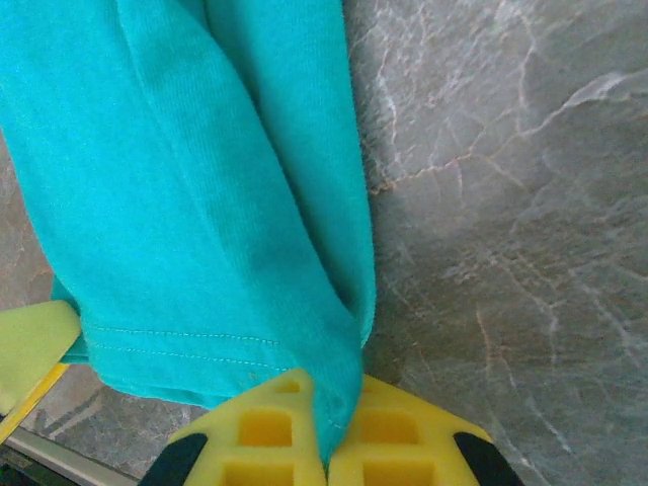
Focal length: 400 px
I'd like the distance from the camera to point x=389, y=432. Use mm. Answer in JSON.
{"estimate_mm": 72}
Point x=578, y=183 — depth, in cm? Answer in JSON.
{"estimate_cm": 6.2}
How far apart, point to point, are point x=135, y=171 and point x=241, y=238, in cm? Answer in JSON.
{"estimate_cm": 5.4}
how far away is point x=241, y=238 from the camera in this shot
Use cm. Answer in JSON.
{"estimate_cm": 7.8}
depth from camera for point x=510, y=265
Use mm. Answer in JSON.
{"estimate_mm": 71}
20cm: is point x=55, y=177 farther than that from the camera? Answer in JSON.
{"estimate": false}
